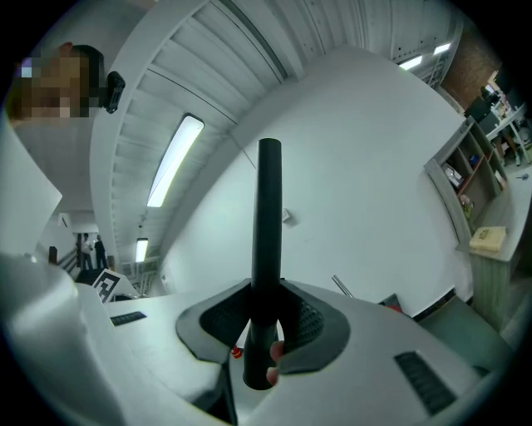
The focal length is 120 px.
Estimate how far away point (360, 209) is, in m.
0.743
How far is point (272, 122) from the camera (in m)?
1.102
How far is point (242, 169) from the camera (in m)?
1.264
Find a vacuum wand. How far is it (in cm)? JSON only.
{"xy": [261, 287], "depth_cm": 8.4}
